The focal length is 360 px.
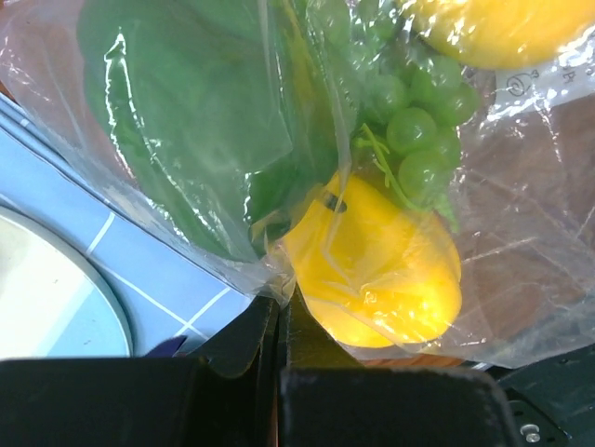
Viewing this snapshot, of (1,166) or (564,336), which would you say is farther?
(564,336)

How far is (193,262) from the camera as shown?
228 mm

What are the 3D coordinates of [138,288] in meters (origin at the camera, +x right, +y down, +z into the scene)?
(-0.112, 0.042, 0.244)

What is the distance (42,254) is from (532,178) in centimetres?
29.5

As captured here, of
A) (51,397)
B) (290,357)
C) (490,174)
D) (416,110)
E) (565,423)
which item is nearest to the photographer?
(51,397)

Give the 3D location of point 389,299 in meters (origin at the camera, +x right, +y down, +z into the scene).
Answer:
(0.038, 0.032, 0.160)

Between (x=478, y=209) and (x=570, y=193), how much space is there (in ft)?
0.158

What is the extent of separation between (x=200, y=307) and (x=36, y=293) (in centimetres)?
11.2

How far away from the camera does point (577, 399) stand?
0.256 m

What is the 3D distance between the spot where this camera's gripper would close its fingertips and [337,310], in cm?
2.7

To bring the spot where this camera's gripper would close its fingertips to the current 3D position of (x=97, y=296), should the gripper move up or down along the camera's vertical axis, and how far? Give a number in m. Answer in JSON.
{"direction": "down", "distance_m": 0.023}

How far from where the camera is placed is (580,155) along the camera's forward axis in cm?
18.4

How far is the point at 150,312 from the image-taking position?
0.830ft

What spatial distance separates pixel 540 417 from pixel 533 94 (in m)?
0.237

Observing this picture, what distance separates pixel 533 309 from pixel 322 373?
0.251 meters

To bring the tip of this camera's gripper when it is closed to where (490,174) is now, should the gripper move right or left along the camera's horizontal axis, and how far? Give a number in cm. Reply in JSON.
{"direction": "right", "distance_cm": 10.9}

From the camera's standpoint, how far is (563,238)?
20.7cm

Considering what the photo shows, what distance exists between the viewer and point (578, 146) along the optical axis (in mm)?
183

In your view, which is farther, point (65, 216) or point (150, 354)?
point (150, 354)

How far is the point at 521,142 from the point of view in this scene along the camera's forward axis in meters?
0.186

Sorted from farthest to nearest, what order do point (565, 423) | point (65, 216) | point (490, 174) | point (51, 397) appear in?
point (565, 423) → point (65, 216) → point (490, 174) → point (51, 397)

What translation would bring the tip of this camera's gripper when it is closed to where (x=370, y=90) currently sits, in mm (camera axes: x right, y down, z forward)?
(38, -85, 12)

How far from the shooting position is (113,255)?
232mm

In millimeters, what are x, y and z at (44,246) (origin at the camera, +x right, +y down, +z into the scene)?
(-164, 12, 226)

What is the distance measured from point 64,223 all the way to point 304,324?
19.9cm

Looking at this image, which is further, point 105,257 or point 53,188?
point 105,257

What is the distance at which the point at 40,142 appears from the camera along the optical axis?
199 millimetres
